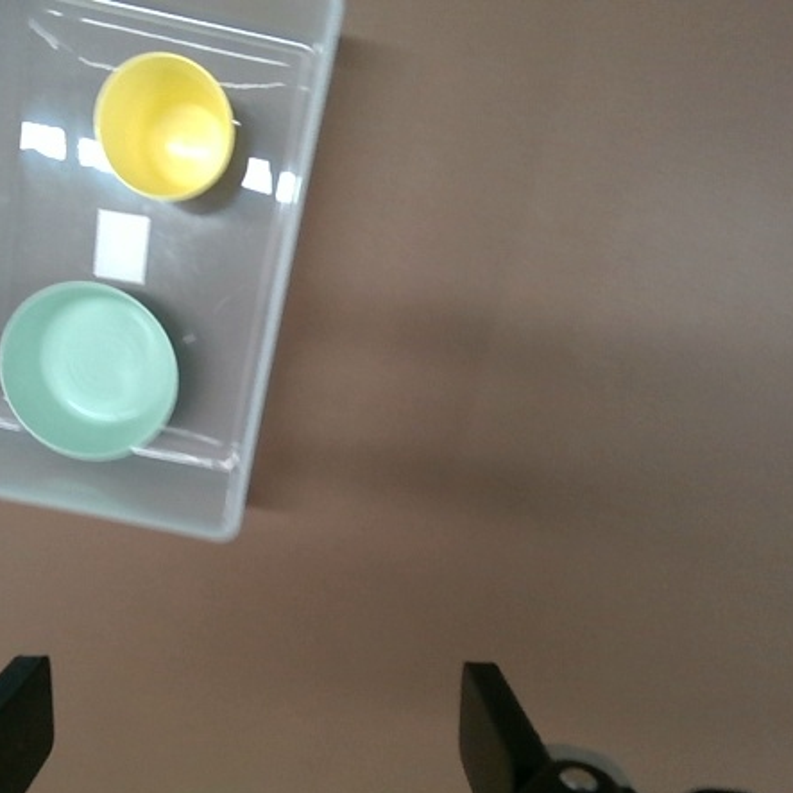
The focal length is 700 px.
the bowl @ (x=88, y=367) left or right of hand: Left
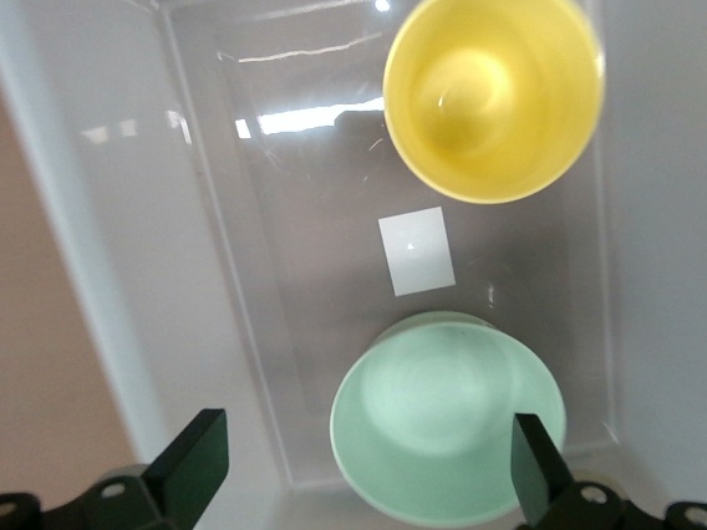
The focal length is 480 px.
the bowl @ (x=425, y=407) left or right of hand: Right
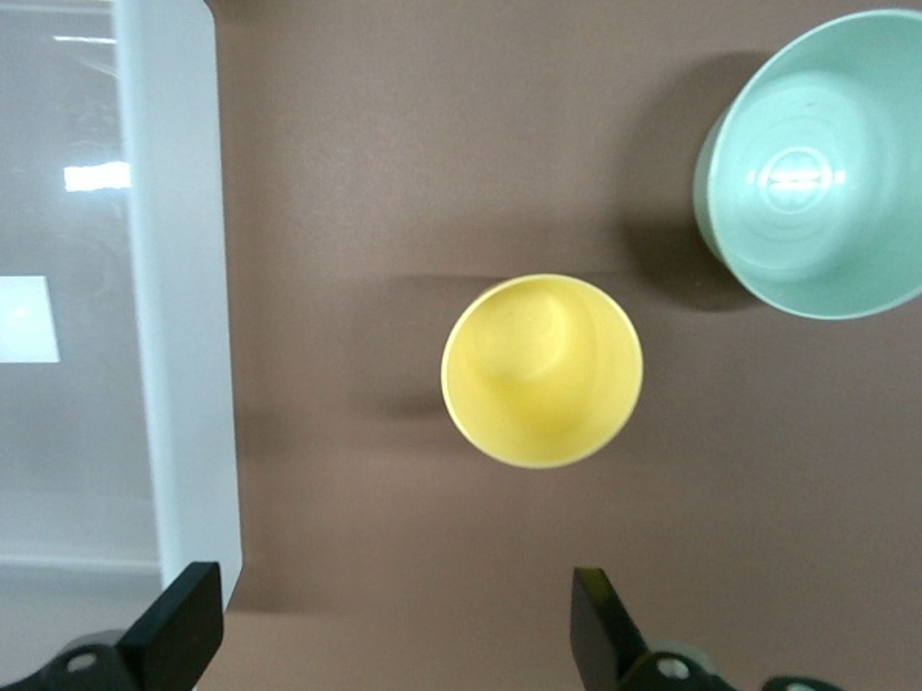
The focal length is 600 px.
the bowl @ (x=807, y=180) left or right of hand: Right
